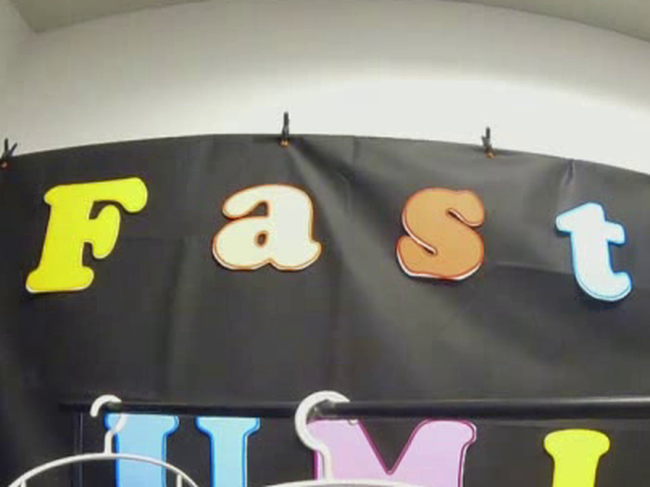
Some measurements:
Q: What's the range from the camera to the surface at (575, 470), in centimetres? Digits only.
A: 89.4
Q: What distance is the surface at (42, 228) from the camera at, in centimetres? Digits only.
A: 111.1
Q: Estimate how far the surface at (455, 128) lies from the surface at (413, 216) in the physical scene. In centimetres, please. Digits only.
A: 44.3
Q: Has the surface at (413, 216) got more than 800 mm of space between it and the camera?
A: yes
